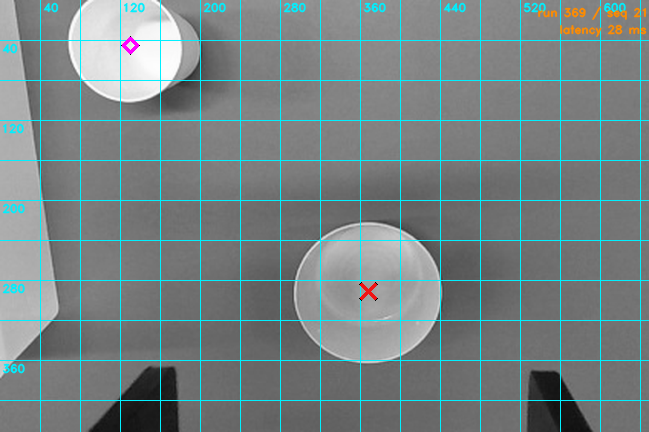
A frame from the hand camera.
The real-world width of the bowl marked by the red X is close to 4.8 in.
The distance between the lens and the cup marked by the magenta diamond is 18.5 in.
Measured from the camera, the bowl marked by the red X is 20.5 in away.
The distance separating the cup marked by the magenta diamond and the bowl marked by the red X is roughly 11.2 in.
